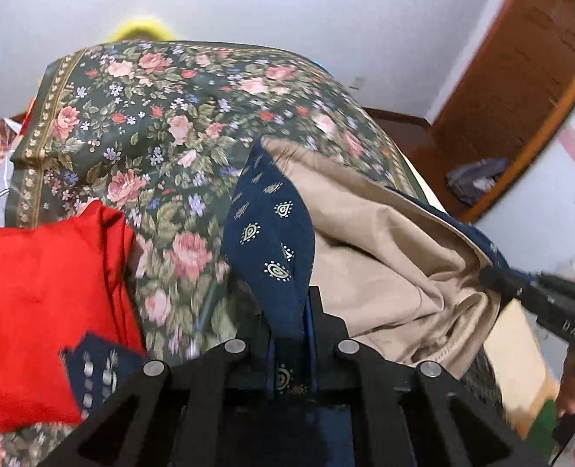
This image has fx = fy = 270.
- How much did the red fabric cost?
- Can't tell from the photo.
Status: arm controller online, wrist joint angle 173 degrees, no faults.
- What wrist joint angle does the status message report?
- 173 degrees
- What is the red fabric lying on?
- The red fabric is lying on the floral bed cover.
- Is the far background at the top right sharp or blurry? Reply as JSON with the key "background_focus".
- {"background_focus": "blurry"}
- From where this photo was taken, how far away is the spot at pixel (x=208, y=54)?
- approximately 45.9 cm
